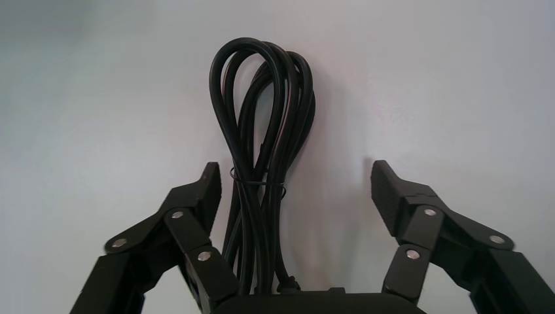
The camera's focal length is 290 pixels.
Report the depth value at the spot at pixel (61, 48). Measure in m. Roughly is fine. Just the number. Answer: 0.20
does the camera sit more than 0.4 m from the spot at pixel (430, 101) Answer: No.
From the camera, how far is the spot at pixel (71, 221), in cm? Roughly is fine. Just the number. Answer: 20
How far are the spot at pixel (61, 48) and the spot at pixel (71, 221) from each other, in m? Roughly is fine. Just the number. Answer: 0.12
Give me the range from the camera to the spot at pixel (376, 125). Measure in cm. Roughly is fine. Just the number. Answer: 17
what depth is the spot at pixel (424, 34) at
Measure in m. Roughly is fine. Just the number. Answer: 0.17
